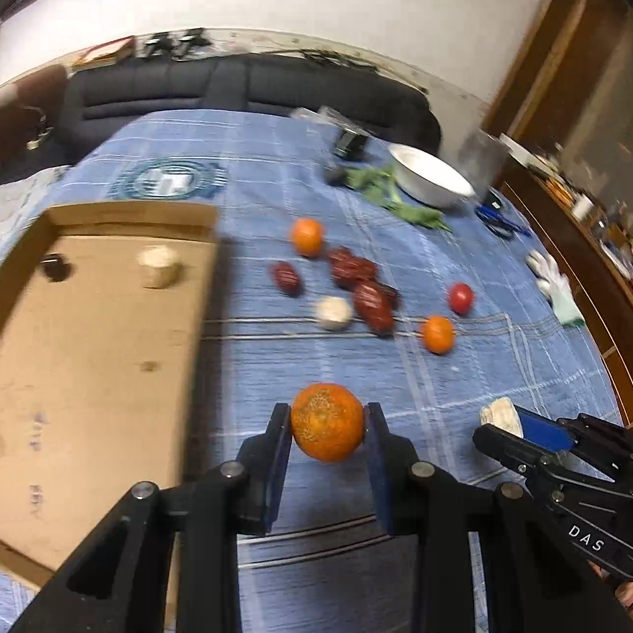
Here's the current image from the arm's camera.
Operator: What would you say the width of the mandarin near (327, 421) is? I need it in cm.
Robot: About 2.7 cm
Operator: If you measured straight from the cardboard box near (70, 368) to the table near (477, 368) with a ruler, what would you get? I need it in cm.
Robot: About 33.4 cm
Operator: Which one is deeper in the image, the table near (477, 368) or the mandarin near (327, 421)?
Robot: The table
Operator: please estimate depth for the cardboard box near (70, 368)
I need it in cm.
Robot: About 15.0 cm
